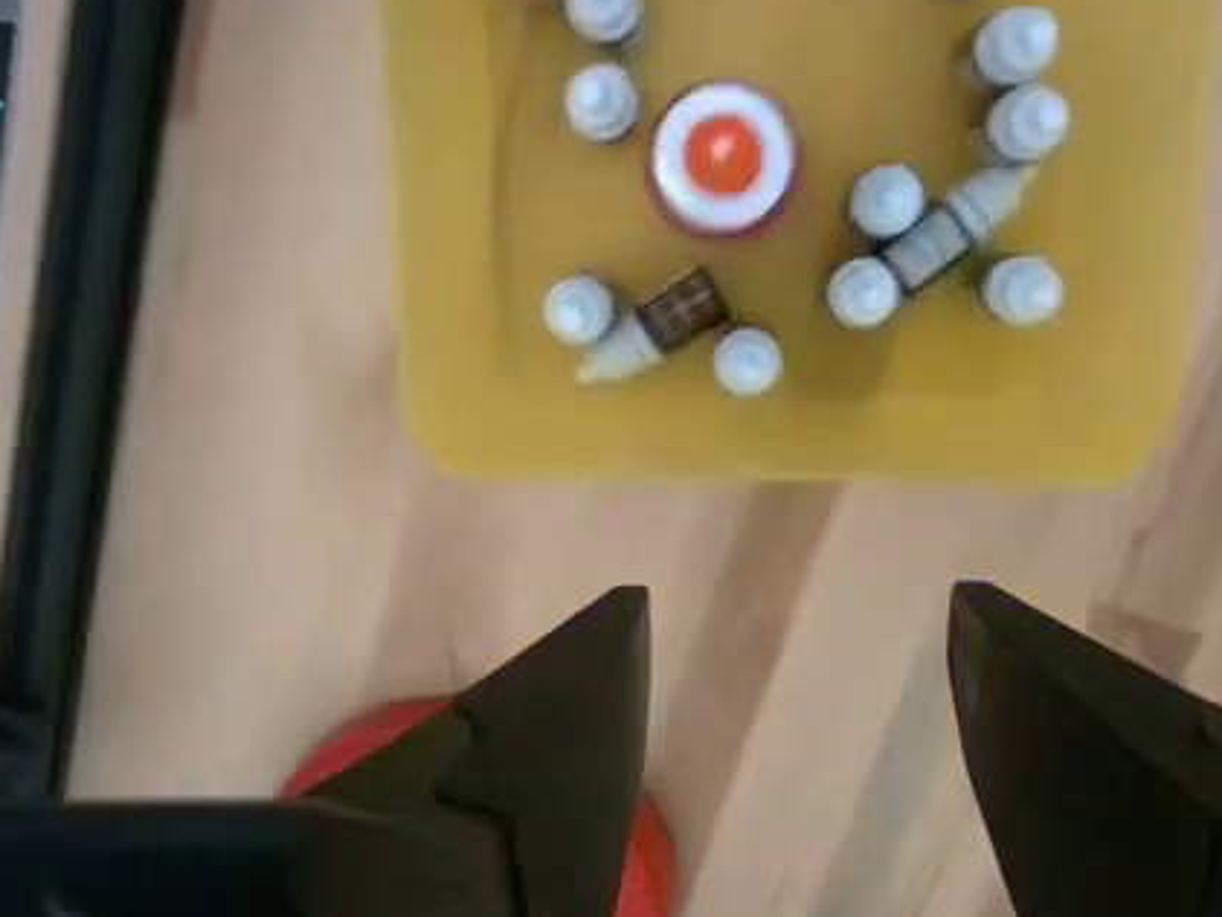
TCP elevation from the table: 18.5cm
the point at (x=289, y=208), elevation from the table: 0.0cm
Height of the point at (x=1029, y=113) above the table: 4.4cm
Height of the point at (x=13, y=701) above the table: 1.8cm
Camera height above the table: 28.6cm
